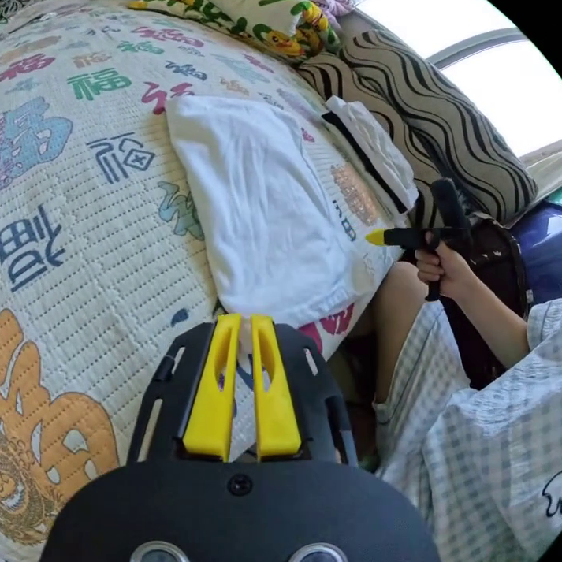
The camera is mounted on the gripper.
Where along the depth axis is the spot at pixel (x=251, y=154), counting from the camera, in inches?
9.7 inches.
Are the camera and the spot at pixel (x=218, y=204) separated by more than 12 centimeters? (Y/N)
Y.
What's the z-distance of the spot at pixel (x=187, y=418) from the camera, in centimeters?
5.9 centimeters.
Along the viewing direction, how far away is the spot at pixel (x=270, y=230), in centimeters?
24.3 centimeters.
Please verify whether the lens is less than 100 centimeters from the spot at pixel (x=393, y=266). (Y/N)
Y.
